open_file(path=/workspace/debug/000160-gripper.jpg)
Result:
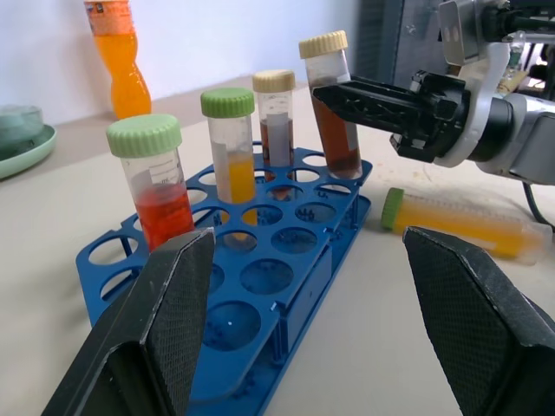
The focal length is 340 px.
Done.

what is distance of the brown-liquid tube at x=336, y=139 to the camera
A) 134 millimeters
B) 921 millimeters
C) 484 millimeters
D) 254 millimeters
D) 254 millimeters
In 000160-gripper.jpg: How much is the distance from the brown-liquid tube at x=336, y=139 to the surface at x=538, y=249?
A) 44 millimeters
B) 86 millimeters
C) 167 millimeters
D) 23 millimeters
C) 167 millimeters
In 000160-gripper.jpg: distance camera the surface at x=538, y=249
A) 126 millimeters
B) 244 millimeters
B) 244 millimeters
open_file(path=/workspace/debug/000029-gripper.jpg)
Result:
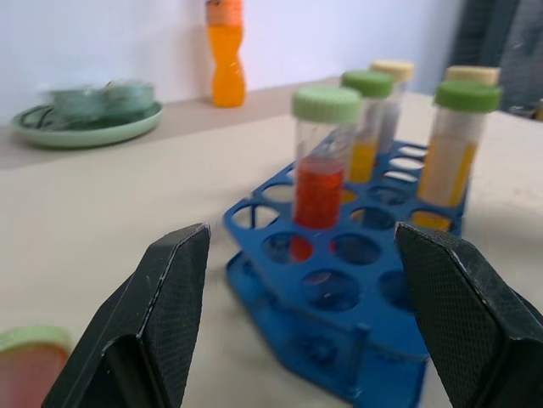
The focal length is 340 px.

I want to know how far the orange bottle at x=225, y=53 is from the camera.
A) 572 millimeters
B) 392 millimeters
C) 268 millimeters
A) 572 millimeters
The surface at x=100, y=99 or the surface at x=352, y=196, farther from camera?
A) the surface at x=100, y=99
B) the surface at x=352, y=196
A) the surface at x=100, y=99
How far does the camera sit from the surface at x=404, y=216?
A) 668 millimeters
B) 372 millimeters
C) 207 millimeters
C) 207 millimeters
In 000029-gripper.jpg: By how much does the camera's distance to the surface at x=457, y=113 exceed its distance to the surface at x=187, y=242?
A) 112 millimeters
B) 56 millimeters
A) 112 millimeters
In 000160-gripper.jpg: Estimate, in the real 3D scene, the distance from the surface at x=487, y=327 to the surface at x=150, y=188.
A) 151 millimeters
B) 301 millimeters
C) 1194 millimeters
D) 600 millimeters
A) 151 millimeters
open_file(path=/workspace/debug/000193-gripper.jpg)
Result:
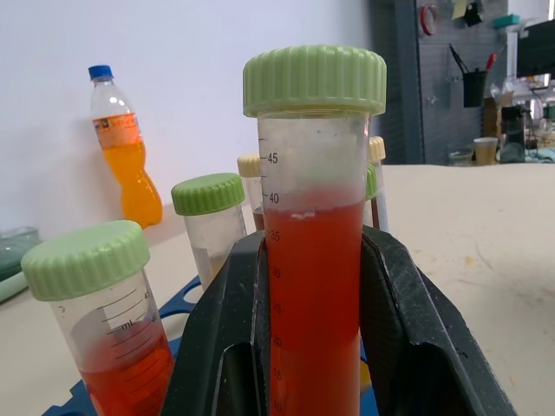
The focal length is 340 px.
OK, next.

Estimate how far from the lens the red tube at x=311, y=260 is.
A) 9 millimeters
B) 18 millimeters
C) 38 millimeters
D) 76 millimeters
D) 76 millimeters
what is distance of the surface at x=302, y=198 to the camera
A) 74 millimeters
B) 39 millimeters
A) 74 millimeters
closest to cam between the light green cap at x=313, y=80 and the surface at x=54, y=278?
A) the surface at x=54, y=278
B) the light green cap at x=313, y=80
B) the light green cap at x=313, y=80
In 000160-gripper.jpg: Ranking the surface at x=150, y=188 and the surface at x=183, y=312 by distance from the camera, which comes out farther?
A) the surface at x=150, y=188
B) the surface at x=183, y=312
A) the surface at x=150, y=188
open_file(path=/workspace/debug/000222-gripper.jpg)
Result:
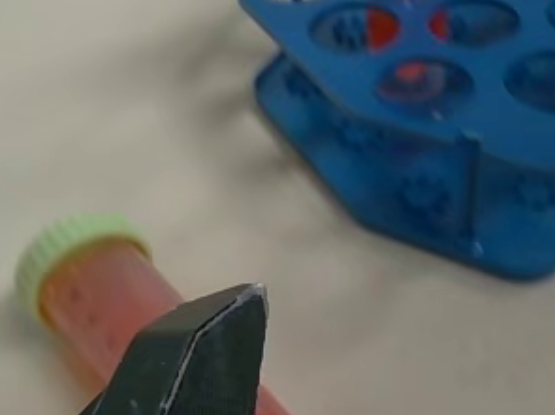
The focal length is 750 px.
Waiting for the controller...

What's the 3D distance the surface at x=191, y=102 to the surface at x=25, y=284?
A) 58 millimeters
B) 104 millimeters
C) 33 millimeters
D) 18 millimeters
B) 104 millimeters
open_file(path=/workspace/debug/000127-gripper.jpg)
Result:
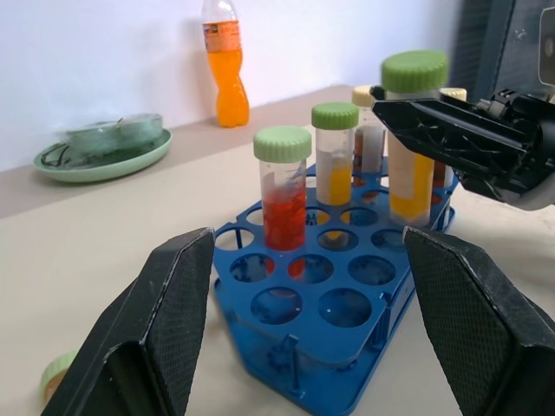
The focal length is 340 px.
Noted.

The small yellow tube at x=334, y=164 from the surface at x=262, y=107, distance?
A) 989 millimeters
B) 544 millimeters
B) 544 millimeters
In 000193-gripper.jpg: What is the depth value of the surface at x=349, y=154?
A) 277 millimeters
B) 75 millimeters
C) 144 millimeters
B) 75 millimeters
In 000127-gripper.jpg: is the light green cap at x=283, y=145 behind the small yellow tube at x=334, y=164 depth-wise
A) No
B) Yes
A) No
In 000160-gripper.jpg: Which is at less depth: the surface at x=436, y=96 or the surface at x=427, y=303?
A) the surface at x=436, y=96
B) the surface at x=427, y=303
B) the surface at x=427, y=303
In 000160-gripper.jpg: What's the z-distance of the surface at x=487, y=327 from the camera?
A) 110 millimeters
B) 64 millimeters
B) 64 millimeters
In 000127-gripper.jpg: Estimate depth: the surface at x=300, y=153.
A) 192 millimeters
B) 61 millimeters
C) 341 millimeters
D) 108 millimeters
A) 192 millimeters
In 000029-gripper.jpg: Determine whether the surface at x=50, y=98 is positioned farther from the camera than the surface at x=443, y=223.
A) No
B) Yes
B) Yes
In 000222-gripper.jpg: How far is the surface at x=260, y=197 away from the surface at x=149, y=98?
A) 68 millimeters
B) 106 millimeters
A) 68 millimeters
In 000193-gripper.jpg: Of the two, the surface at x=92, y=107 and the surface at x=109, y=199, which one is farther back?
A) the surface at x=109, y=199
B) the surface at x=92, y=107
A) the surface at x=109, y=199
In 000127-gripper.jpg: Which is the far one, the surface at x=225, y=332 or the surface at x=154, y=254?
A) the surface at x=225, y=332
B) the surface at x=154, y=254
A) the surface at x=225, y=332
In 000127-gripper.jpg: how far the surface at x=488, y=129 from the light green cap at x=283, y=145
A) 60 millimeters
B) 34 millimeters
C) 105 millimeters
C) 105 millimeters
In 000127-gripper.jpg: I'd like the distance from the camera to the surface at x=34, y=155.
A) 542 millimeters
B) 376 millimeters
A) 542 millimeters
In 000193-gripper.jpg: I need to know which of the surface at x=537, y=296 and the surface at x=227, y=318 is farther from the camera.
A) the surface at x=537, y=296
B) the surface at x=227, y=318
A) the surface at x=537, y=296
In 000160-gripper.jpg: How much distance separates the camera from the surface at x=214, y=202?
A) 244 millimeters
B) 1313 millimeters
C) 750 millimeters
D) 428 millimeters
A) 244 millimeters
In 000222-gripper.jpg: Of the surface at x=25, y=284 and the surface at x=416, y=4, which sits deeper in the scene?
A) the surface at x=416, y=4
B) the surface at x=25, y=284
A) the surface at x=416, y=4
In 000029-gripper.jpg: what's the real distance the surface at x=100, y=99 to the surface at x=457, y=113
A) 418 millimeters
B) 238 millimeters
A) 418 millimeters
